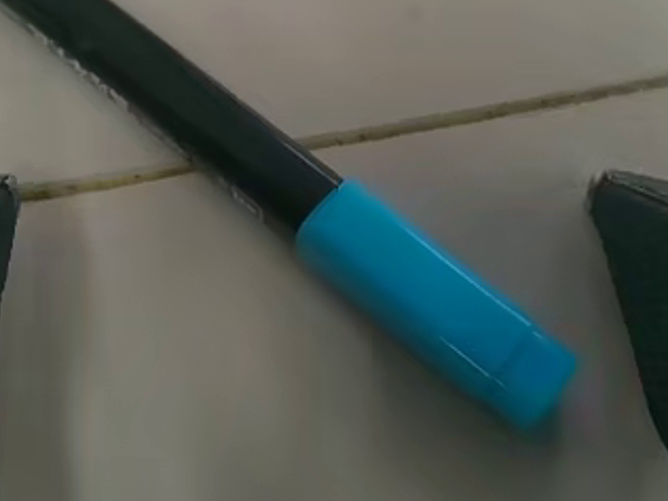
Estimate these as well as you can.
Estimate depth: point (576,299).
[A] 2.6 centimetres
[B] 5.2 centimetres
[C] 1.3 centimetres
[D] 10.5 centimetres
D
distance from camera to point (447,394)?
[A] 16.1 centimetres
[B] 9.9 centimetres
B
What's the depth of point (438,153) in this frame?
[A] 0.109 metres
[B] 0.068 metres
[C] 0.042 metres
A
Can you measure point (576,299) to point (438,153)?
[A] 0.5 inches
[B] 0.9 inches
B
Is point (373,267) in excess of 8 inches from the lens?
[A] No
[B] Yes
A
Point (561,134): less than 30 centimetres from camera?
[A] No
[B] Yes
B
